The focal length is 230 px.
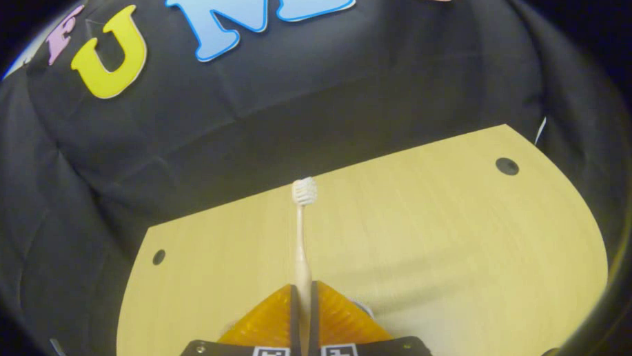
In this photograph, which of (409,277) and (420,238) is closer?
(409,277)

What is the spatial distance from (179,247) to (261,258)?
0.26m

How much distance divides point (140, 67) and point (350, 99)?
52.9 centimetres

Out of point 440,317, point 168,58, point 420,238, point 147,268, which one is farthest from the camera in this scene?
point 147,268

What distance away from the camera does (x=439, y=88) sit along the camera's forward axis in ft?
1.42

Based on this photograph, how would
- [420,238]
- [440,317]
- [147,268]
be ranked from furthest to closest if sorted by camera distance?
[147,268], [420,238], [440,317]

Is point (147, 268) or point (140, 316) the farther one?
point (147, 268)

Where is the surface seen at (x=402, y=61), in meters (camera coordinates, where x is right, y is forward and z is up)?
(0.189, 0.394, 0.290)

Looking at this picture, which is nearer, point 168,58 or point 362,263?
point 362,263

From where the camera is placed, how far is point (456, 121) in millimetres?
487

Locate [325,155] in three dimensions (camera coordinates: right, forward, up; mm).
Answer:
(24, 532, 62)

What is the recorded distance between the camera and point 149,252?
18.88 inches

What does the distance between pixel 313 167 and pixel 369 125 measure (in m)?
0.18

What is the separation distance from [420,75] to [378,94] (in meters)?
0.12

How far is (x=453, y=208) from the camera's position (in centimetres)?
33.7

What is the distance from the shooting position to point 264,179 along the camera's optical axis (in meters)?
0.57

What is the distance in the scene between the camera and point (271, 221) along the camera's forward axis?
17.70 inches

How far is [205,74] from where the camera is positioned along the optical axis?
15.70 inches

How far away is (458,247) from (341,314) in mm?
281

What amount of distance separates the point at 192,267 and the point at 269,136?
1.262 ft

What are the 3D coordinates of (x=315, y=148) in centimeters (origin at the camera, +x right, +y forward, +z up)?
(-0.1, 52.1, 7.9)

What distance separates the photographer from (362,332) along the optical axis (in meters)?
0.08

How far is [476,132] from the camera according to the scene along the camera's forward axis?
1.549 feet
